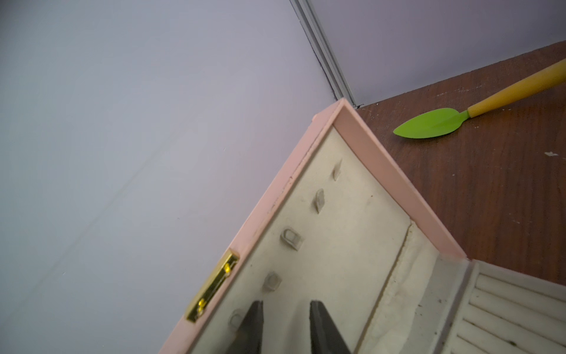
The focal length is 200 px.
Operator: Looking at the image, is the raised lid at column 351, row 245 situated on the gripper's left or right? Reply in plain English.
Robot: To center on the raised lid at column 351, row 245, the arm must translate right.
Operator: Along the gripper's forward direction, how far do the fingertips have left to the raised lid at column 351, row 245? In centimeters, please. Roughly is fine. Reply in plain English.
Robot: The gripper's remaining advance to be level with the raised lid at column 351, row 245 is 5 centimeters.
